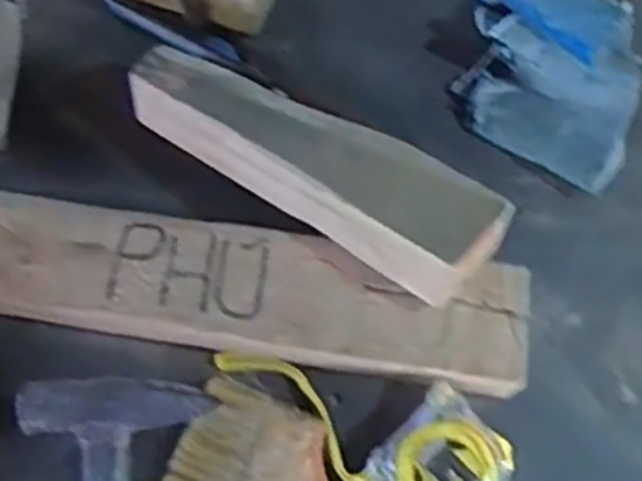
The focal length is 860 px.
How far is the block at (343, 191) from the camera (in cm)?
53.0
